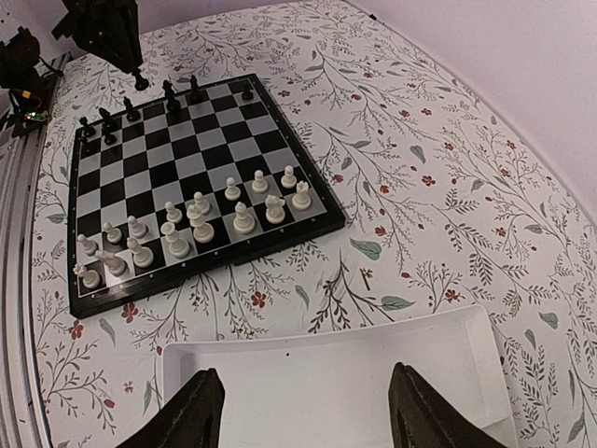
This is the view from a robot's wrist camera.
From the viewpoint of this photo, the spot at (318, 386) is 23.0 cm away.
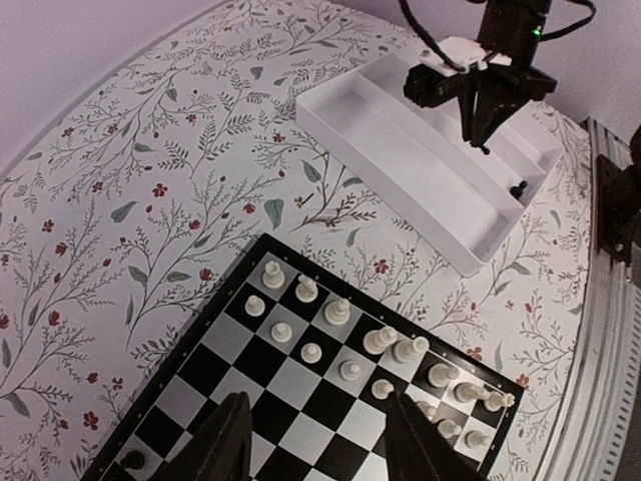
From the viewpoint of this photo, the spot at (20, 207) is 30.3 cm away.
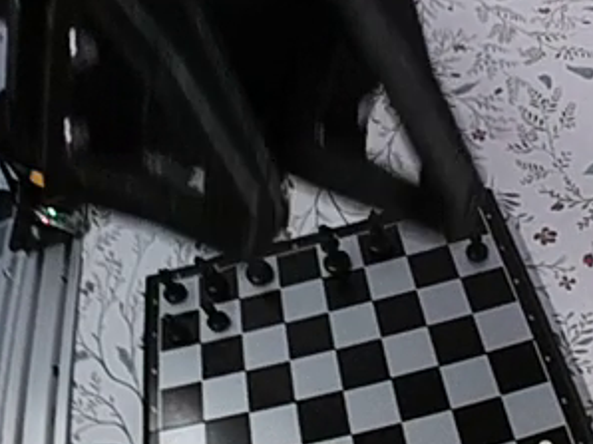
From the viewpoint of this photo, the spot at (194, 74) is 11.4 cm away.
